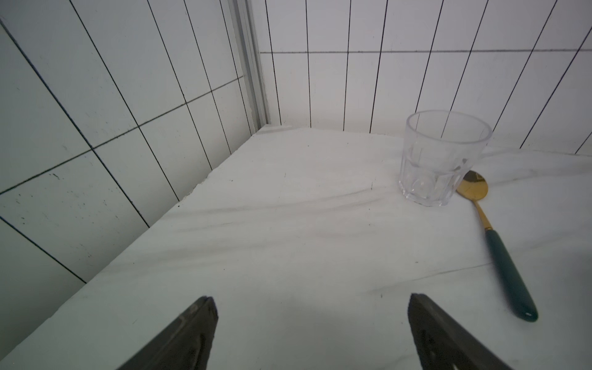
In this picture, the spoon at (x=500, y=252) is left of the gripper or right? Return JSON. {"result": "right"}
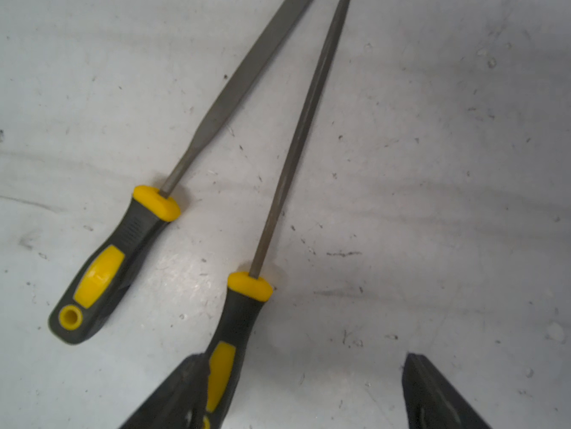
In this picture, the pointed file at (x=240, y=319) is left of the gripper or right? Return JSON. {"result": "left"}
